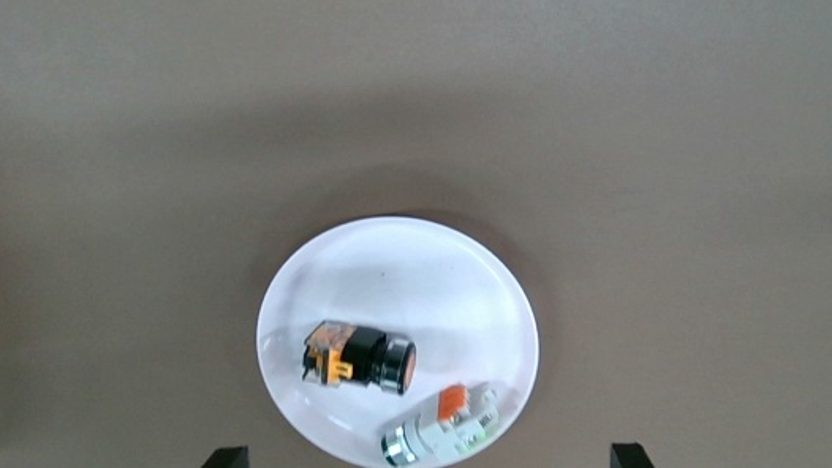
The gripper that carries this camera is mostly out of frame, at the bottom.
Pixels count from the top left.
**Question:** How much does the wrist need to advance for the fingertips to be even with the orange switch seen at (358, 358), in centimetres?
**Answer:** 21.1cm

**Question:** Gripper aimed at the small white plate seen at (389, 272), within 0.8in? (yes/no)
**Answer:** No

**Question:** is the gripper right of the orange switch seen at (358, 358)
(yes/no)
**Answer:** Yes

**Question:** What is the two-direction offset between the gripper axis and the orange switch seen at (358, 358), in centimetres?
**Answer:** 5.6cm to the left, then 4.2cm down

